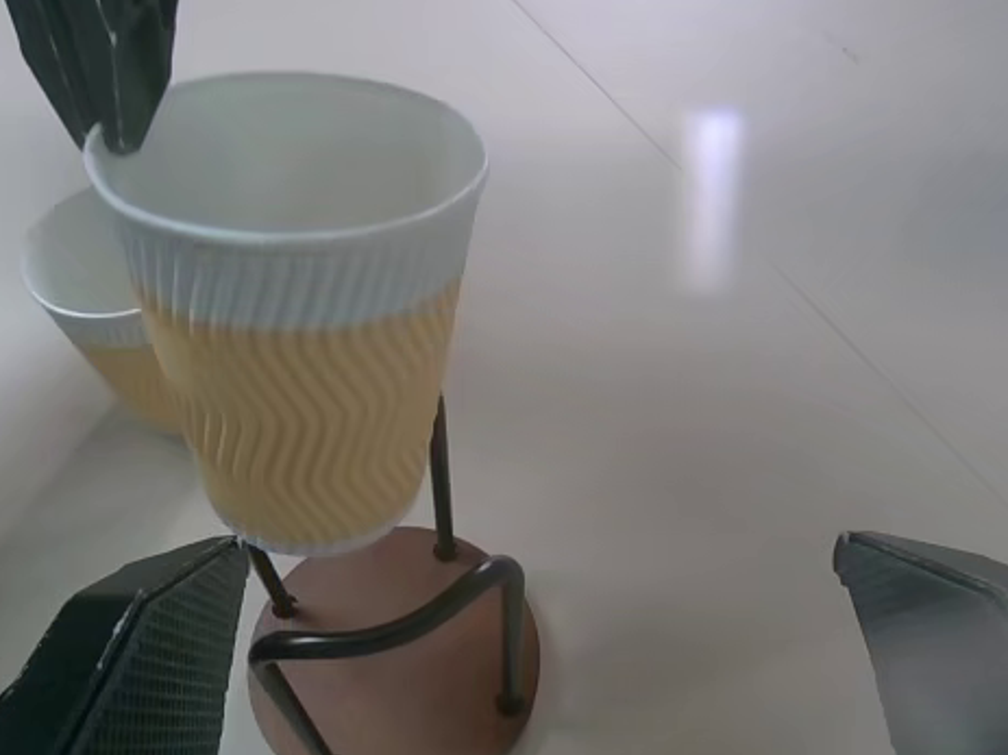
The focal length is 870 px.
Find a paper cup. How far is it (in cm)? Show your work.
Location: (349, 162)
Endpoints: (254, 74), (410, 504)
Apparent span = √((410 - 254)² + (504 - 74)²) = 457 px
True span ≈ 10.0 cm
Depth = focal length · true span / apparent span = 870 · 10.0 / 457 = 19.0 cm
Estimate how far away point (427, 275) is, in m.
0.16
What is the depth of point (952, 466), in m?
0.36
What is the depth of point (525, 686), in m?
0.30
